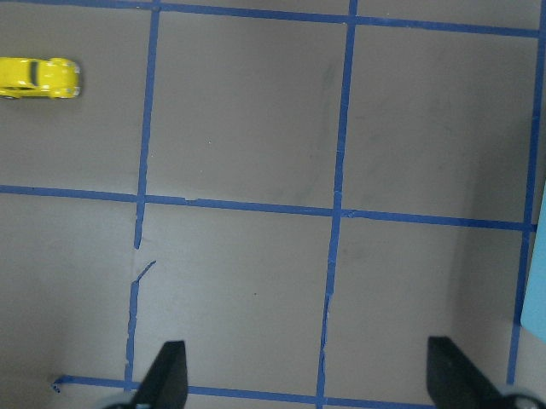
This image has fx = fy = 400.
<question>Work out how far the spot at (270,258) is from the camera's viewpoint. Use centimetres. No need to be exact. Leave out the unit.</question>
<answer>50</answer>
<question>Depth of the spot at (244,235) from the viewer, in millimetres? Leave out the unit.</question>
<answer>499</answer>
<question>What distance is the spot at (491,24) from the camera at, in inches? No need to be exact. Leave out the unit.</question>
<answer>19</answer>
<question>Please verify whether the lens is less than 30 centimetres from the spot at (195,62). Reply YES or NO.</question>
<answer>NO</answer>
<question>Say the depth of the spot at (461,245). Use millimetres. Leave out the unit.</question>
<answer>495</answer>
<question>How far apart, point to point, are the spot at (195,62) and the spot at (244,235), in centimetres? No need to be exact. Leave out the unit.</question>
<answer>22</answer>
